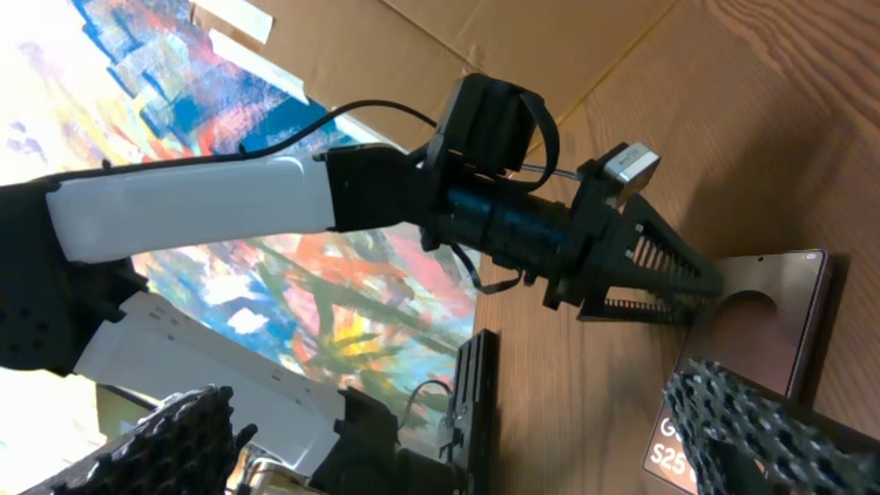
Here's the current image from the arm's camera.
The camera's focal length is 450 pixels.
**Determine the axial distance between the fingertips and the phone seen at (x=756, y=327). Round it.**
16 centimeters

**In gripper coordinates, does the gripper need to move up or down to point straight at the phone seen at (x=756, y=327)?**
Down

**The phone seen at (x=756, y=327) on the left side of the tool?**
No

